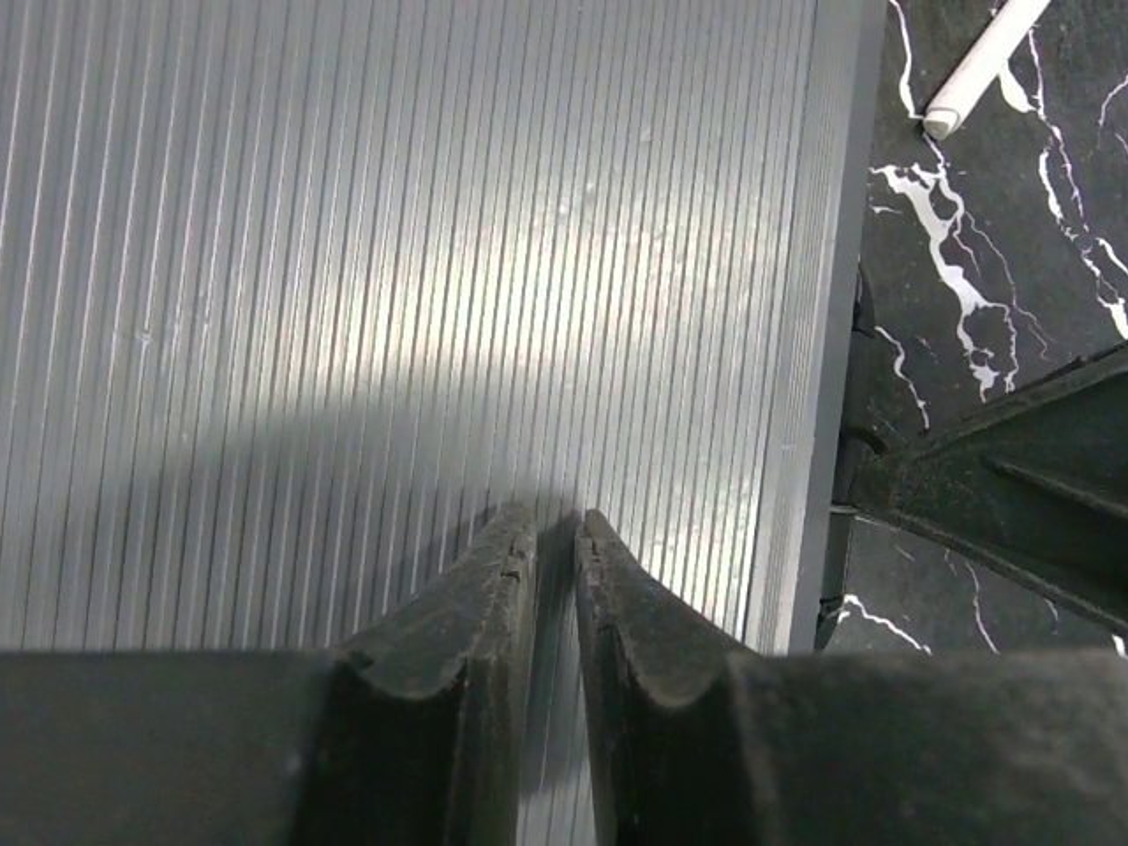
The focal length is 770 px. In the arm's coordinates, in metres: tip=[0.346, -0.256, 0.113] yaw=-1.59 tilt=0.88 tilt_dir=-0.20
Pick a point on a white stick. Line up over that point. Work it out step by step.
White stick: pixel (986, 60)
Spot straight below the gripper: (551, 520)
Offset right in the picture ≈ 0.176 m
Offset up in the picture ≈ 0.149 m
Picture right, in the arm's axes = (cos(yaw), sin(yaw)) = (cos(-1.59), sin(-1.59)) = (-0.019, -1.000)
Picture up, in the arm's axes = (-sin(yaw), cos(yaw)) = (1.000, -0.019)
Move = offset right × picture right + offset up × picture up = 0.176 × (-0.019, -1.000) + 0.149 × (1.000, -0.019) = (0.146, -0.179) m
Target = tip + move = (0.346, -0.256) + (0.146, -0.179) = (0.492, -0.435) m
Distance to move = √(0.146² + (-0.179)²) = 0.231 m
Lined up already (within 0.02 m)? 0.231 ≥ 0.02, so no
